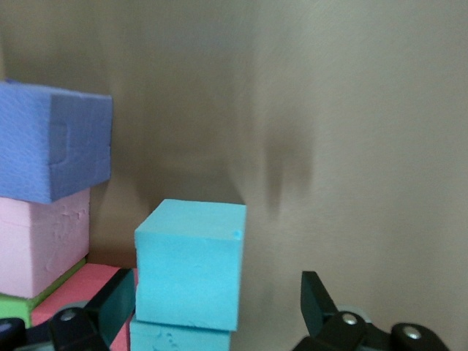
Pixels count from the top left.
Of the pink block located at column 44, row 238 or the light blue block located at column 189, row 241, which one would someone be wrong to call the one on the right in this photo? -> the pink block
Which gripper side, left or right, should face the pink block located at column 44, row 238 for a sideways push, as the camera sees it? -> left
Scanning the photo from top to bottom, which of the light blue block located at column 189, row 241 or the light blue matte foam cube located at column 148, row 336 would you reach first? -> the light blue block
